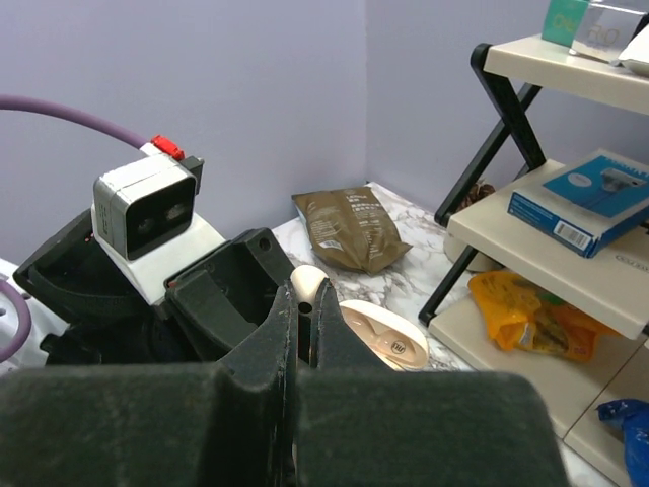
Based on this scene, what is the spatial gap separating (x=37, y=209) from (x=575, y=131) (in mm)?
854

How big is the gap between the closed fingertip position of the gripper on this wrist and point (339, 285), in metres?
0.603

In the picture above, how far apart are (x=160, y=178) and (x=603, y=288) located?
1.410ft

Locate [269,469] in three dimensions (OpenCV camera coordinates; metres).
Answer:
(-0.009, 0.036, 0.063)

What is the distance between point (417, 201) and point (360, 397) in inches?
37.26

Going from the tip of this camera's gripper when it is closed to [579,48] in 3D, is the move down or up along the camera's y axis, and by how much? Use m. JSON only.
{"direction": "up", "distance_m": 0.193}

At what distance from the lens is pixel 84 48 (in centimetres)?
55.5

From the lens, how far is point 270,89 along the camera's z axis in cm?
76.8

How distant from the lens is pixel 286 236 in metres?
0.869

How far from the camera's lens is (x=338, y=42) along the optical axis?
2.664 feet

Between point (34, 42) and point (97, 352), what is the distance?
0.474 metres

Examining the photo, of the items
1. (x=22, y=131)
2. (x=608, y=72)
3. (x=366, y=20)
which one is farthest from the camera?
(x=366, y=20)

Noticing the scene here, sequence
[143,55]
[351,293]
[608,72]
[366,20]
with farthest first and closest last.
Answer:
[366,20] → [351,293] → [143,55] → [608,72]

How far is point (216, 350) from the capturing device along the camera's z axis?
19.3 centimetres

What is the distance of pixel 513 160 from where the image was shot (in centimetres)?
71.8

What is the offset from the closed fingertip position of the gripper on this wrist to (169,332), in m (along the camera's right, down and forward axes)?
(-0.075, 0.025, 0.054)

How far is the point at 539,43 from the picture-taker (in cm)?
38.6

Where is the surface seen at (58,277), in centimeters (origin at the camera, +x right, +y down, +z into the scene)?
(-15.9, 1.9, 23.2)

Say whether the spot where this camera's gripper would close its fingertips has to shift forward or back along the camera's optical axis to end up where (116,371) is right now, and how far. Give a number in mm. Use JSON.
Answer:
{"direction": "back", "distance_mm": 115}

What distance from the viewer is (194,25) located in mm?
631

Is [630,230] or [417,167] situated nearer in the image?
[630,230]

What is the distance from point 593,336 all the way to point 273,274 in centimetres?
54.1

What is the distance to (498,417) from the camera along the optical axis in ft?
0.102

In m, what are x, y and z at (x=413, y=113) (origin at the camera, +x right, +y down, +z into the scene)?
(0.184, -0.283, 0.848)

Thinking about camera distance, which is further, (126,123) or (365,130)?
(365,130)

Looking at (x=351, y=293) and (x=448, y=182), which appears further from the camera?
(x=448, y=182)

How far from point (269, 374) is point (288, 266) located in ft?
0.517
